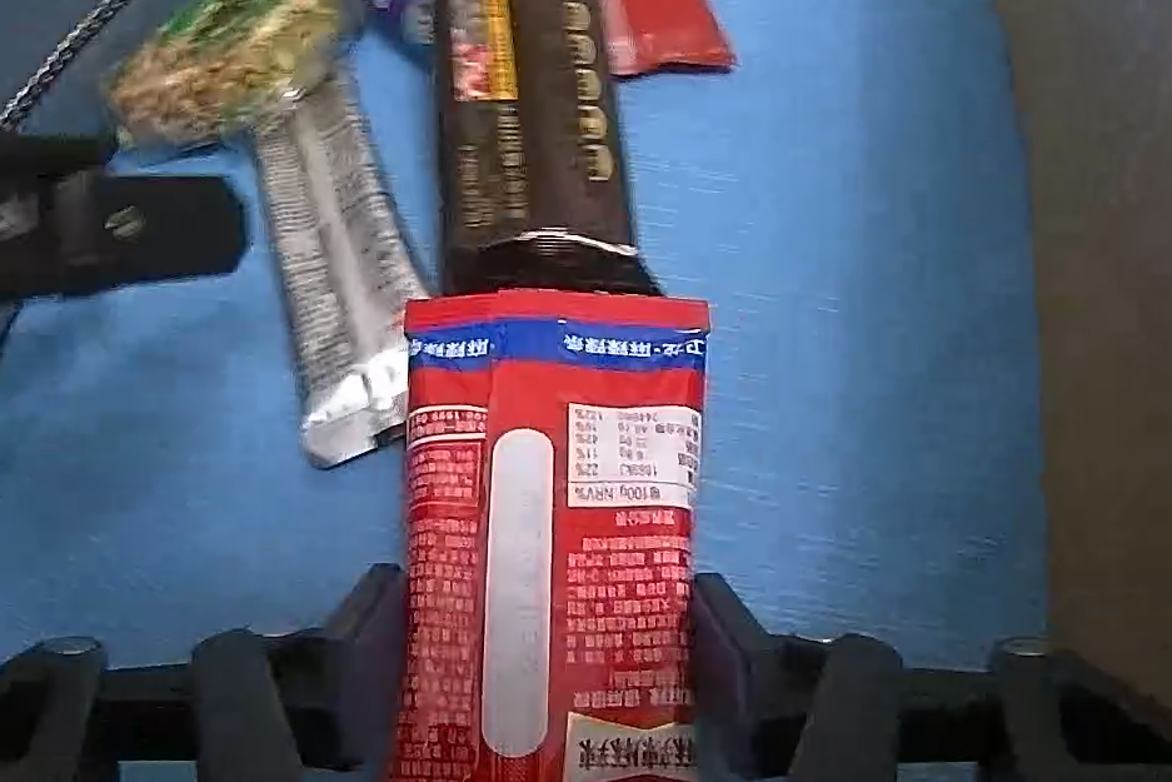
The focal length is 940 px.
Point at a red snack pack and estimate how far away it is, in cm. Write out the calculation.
Position in the image: (554, 427)
Edges: (409, 567), (689, 568)
Size in pixels = √((689 - 409)² + (568 - 567)²) = 280 px
Real size ≈ 4.5 cm
Distance from the camera = focal length · real size / size in pixels = 940 · 4.5 / 280 = 15.1 cm
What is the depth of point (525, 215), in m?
0.207
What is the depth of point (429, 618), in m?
0.142
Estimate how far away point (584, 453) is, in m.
0.154
